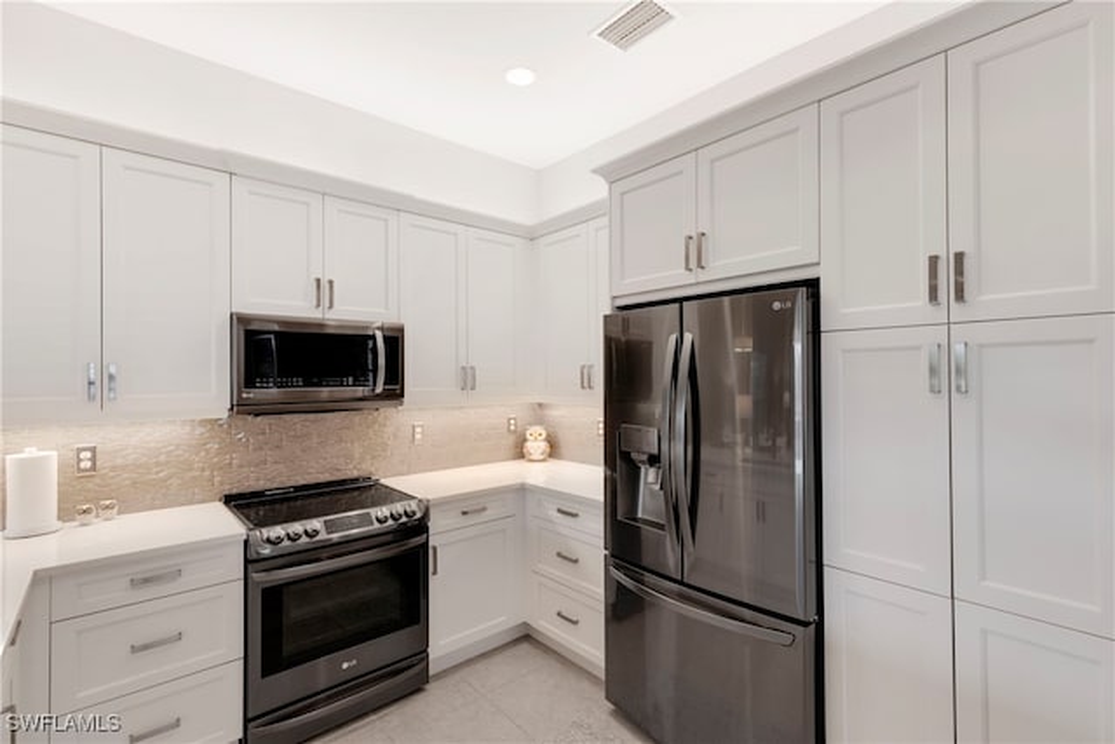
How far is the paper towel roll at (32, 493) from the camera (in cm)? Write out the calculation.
Edges: (32, 448), (32, 537)
Physical span ≈ 33.1 cm
Apparent span = 537 - 448 = 89 px
Focal length ≈ 540 px
Depth = focal length × physical span / apparent span = 540 × 33.1 / 89 = 200.8 cm
